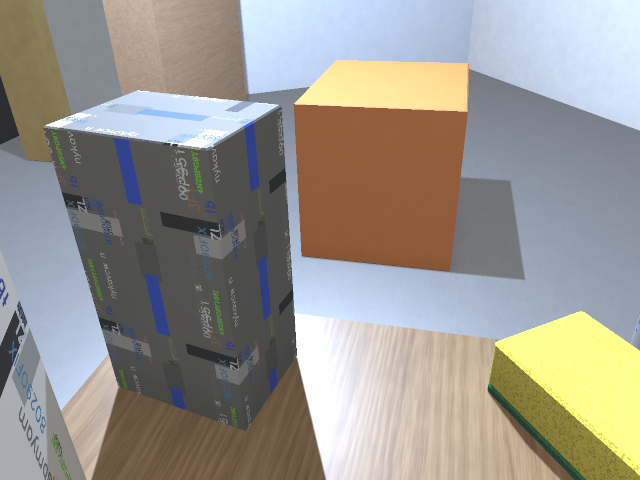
- the box at (x=184, y=245) depth value (centimeters): 25.3
- camera-nearest of the surface at (x=60, y=434) and the surface at (x=300, y=371): surface at (x=60, y=434)
- range the box at (x=184, y=245) to the surface at (x=78, y=392) (centimeters): 14.9
